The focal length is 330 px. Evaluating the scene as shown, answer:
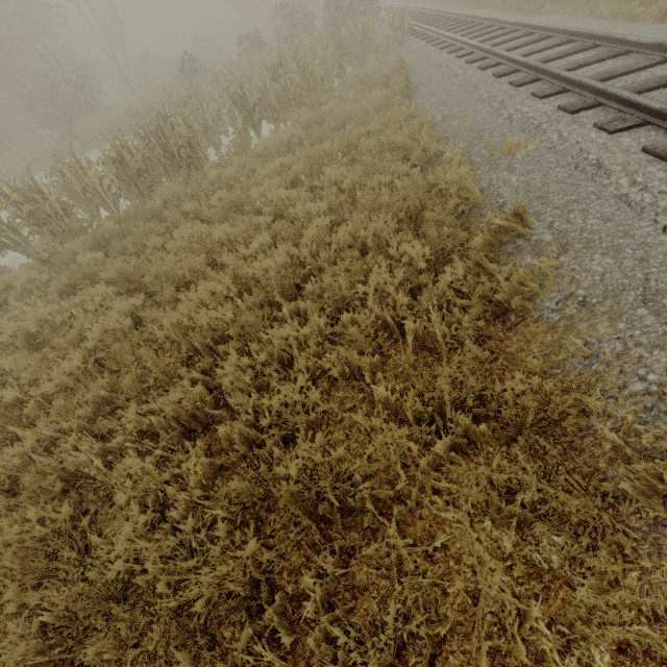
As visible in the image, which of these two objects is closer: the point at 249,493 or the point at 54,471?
the point at 249,493

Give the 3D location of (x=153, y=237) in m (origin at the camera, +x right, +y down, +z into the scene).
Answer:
(-3.65, -1.96, 6.77)

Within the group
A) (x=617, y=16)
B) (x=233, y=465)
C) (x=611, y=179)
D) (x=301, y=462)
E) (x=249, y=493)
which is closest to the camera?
(x=301, y=462)

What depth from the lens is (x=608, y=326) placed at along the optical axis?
2822mm

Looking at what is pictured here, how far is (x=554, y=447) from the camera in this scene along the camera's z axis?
2635 mm

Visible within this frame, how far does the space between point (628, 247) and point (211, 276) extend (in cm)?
532

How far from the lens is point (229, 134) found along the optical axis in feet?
47.8

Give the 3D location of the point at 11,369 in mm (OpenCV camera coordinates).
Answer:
(-5084, 569, 5273)

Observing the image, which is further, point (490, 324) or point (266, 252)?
point (266, 252)

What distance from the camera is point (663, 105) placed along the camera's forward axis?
4102mm

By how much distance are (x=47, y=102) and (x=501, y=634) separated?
3196cm

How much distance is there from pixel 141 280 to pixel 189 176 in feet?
19.2

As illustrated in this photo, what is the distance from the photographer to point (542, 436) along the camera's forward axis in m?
2.72

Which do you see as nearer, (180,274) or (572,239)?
(572,239)

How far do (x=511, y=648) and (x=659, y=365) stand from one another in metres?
2.16

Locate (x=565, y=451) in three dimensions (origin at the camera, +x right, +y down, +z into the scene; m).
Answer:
(1.80, 0.92, 2.58)

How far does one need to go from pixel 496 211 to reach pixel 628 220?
143 cm

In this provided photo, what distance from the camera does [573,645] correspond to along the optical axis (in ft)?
6.35

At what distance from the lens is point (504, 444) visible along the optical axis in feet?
9.11

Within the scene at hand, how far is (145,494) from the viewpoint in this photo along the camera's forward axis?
127 inches

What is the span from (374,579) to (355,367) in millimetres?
1826

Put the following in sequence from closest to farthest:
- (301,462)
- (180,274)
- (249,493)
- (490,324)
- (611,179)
(301,462) < (249,493) < (490,324) < (611,179) < (180,274)

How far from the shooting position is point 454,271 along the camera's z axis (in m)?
3.81
